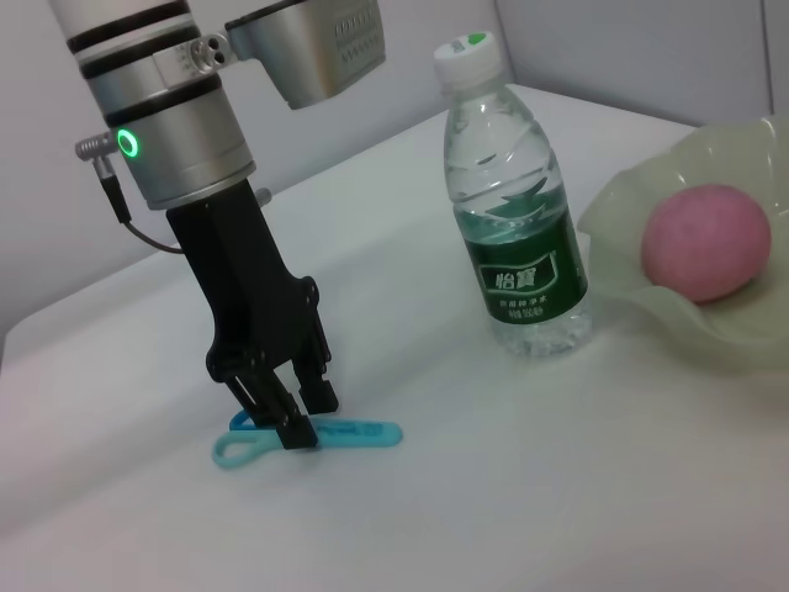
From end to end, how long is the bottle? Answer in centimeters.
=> 17.4
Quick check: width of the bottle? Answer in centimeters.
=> 5.8
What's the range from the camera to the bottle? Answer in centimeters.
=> 37.6
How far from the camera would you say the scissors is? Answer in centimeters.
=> 41.9
